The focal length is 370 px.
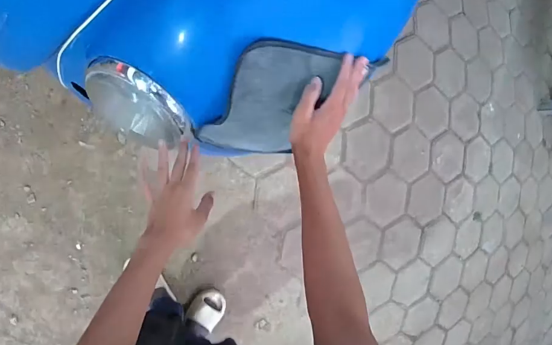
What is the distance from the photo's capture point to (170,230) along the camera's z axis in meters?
0.513

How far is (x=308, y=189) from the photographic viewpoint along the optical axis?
20.90 inches

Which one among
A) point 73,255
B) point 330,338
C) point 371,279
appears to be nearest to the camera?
point 330,338

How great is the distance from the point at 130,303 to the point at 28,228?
34.15 inches

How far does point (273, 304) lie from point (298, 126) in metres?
0.884

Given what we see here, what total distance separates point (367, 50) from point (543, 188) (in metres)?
1.738

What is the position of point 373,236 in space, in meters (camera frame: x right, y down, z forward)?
(0.364, 0.240, 1.338)

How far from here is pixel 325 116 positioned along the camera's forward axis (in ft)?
1.759

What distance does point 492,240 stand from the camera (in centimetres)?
154.3

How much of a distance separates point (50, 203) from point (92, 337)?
0.856 m

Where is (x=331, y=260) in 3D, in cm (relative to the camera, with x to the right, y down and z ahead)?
(7.2, 11.2, 46.4)

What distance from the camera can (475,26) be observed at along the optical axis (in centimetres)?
143.5

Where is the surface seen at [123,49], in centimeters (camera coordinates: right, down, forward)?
(-25.7, -21.0, 56.9)

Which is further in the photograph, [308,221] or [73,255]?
[73,255]

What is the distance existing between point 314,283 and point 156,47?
443mm

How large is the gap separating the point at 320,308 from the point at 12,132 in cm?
108.6

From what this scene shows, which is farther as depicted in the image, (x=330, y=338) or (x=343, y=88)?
(x=343, y=88)

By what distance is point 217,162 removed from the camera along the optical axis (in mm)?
1204

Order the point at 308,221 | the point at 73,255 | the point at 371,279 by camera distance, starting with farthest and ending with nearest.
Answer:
the point at 371,279, the point at 73,255, the point at 308,221

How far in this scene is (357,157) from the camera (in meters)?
1.292

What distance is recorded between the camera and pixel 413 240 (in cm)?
140.4

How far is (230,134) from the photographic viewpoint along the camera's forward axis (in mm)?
619

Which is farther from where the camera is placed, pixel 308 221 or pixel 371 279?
pixel 371 279
